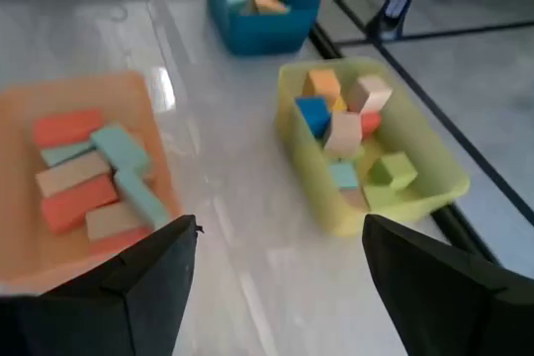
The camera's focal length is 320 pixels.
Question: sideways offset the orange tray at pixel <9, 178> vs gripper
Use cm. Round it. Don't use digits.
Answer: Left twenty centimetres.

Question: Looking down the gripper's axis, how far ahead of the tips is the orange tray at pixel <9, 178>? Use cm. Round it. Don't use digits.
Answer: Fourteen centimetres.

